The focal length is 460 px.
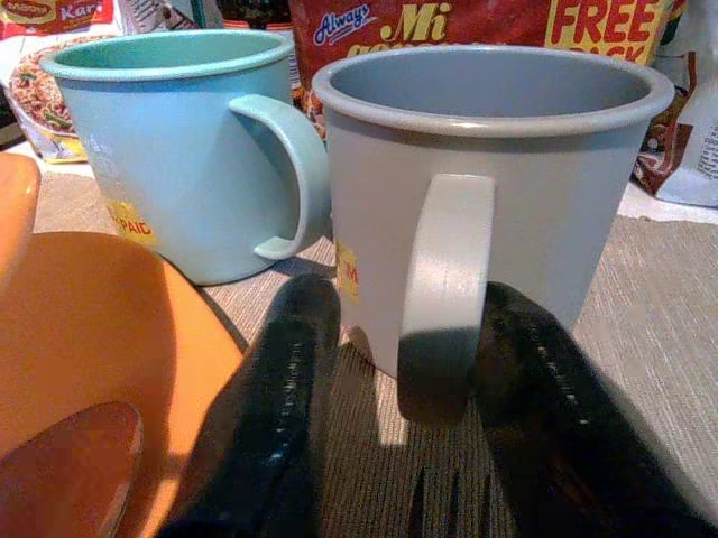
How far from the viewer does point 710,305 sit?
6.04 inches

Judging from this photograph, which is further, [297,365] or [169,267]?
[169,267]

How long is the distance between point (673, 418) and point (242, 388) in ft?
0.37

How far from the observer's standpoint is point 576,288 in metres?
0.13

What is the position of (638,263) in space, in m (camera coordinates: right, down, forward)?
(0.108, 0.000, 0.174)

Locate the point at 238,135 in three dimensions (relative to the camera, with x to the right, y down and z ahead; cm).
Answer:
(-3.7, -3.9, 13.8)

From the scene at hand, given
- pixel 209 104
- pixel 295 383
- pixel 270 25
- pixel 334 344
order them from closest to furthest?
pixel 295 383 < pixel 334 344 < pixel 209 104 < pixel 270 25

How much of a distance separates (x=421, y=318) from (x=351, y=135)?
49 mm

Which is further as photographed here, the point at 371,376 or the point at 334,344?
the point at 371,376

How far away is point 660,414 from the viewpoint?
118 millimetres

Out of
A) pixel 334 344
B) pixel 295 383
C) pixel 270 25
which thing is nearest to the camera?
pixel 295 383

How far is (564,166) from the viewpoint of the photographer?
8.7cm

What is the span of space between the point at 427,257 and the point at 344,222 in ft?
0.16

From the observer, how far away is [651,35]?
185 mm

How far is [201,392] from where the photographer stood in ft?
0.39

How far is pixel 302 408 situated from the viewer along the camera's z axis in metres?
0.06

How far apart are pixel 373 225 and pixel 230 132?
0.06 meters

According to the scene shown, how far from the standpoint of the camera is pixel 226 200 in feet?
0.48

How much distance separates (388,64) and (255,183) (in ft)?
0.18

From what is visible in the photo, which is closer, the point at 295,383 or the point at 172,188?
the point at 295,383

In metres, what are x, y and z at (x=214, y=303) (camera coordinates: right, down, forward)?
(-0.051, 0.014, 0.158)

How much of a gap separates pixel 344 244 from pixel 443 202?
0.146 ft

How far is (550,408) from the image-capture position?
2.51 inches
